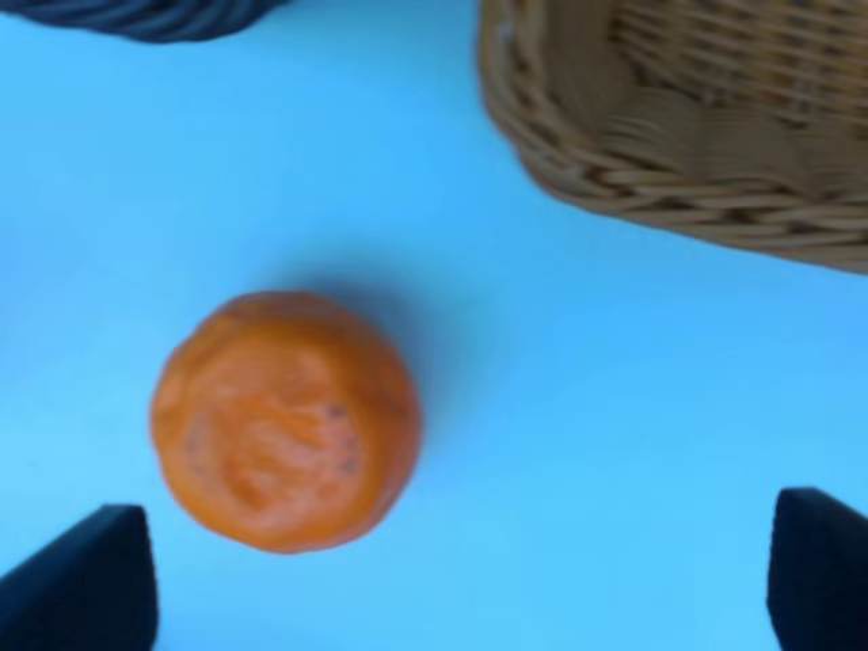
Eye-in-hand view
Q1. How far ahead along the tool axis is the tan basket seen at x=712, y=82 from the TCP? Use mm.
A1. 143 millimeters

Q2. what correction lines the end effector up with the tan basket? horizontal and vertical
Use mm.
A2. Right by 75 millimeters, up by 50 millimeters

